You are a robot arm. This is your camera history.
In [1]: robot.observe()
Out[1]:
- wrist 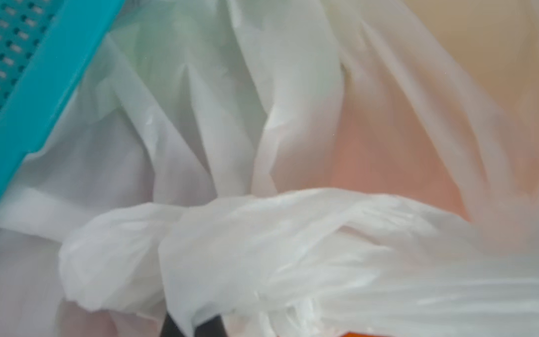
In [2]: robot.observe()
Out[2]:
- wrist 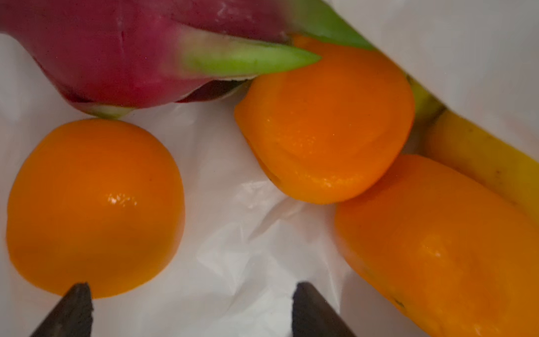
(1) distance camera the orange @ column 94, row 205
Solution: About 0.118 m
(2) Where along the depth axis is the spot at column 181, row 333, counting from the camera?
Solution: About 0.184 m
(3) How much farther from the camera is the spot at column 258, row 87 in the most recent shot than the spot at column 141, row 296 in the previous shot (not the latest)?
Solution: 0.053 m
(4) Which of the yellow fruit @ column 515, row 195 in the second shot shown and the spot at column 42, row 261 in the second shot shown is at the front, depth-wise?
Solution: The spot at column 42, row 261 in the second shot shown
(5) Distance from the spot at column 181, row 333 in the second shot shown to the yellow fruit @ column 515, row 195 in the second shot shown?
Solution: About 0.158 m
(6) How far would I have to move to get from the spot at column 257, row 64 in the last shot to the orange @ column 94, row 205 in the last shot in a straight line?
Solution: About 0.077 m
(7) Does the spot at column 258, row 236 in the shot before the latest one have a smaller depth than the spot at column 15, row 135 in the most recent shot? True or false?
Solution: True
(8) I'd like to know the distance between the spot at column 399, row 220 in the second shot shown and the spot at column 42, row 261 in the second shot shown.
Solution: About 0.139 m
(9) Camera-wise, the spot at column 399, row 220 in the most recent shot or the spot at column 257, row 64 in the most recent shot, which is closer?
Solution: The spot at column 257, row 64 in the most recent shot
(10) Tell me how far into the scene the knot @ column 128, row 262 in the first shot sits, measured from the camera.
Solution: About 0.088 m
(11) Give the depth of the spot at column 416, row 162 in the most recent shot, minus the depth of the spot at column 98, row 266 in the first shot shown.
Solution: 0.070 m
